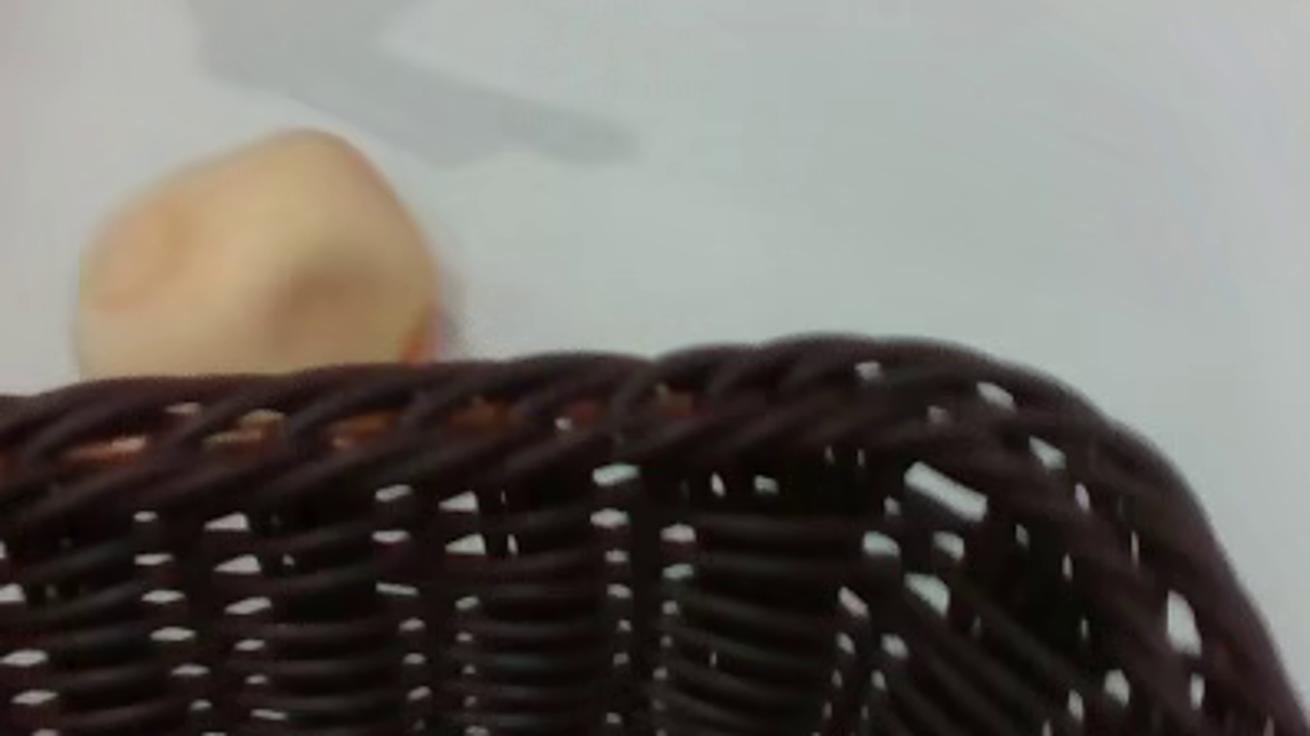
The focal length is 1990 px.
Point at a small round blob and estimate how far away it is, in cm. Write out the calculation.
Location: (275, 255)
Edges: (85, 257), (428, 248)
Span in pixels = √((428 - 85)² + (257 - 248)²) = 343 px
True span ≈ 5.5 cm
Depth = focal length × true span / span in pixels = 1990 × 5.5 / 343 = 31.9 cm
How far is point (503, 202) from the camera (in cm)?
39.1
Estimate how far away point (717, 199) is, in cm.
40.3
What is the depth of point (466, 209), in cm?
38.8
